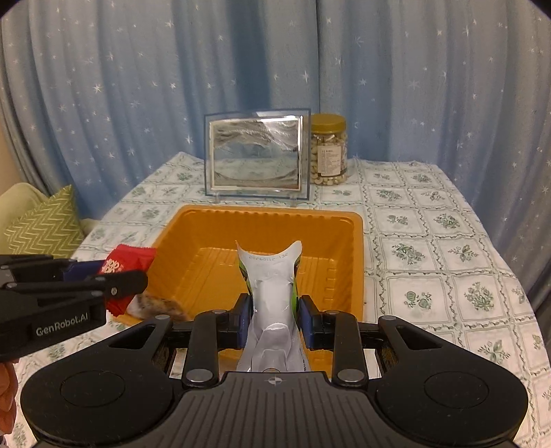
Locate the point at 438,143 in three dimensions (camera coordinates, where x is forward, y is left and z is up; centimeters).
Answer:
(57.5, -43.7, 22.5)

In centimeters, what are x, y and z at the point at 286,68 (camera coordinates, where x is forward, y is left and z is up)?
(54.0, -2.7, 37.3)

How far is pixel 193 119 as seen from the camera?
69.3 cm

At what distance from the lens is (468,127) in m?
0.58

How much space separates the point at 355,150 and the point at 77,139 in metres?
1.06

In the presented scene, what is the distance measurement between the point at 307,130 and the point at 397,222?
22.9 centimetres

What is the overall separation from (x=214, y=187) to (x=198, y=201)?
1.88 inches

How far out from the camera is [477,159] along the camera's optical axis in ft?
2.04

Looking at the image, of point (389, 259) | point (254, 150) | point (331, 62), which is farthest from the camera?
point (331, 62)

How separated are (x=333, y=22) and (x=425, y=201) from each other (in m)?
0.46

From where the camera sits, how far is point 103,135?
0.73m

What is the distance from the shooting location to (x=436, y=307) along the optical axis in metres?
0.27

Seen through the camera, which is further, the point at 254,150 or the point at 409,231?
the point at 254,150

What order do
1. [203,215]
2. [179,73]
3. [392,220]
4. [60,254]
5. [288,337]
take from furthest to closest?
1. [60,254]
2. [179,73]
3. [392,220]
4. [203,215]
5. [288,337]

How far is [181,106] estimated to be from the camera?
2.186 feet

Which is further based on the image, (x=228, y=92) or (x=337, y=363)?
(x=228, y=92)

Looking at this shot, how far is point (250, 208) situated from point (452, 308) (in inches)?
12.17

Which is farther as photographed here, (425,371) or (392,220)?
(392,220)

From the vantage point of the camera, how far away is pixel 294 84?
566mm

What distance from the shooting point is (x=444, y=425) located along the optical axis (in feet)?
0.10

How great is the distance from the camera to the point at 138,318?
0.24 meters

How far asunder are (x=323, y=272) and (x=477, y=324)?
0.23 m

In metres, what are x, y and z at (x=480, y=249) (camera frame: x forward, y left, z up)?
(0.326, -0.339, -0.036)
